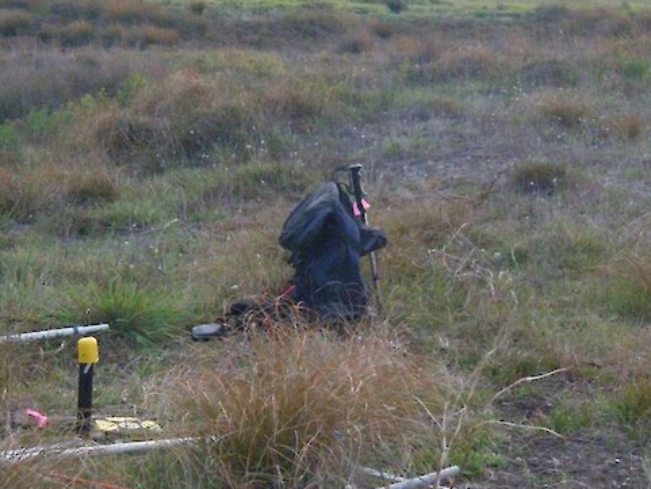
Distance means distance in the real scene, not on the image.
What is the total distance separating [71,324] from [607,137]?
6256mm

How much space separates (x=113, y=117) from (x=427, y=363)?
19.8 feet

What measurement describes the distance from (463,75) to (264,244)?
8990 mm

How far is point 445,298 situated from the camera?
618cm

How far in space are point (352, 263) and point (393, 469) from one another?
1835 millimetres

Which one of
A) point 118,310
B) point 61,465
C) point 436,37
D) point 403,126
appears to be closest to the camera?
point 61,465

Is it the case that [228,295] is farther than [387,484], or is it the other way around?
[228,295]

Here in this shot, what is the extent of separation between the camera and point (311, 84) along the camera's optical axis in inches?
497

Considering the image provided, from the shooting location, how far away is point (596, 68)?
14.9 meters

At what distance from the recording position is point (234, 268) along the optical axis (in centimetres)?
645

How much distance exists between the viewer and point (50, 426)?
431 centimetres

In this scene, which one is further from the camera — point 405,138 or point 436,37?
point 436,37

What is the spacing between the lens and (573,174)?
9001 millimetres

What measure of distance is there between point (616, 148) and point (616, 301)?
4238 millimetres

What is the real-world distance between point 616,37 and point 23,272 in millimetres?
15774

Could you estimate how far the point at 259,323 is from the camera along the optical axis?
5.48 m

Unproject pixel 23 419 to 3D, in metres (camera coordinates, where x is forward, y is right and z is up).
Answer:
(4.44, -1.02, -0.59)

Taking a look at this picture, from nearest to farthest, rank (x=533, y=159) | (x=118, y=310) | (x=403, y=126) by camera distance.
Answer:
(x=118, y=310) < (x=533, y=159) < (x=403, y=126)

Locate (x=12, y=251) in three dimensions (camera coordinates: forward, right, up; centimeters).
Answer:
(705, -167, -3)

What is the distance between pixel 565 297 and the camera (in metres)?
6.32

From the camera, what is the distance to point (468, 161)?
979 centimetres

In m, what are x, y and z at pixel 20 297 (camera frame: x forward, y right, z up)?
(5.90, -1.36, -0.23)
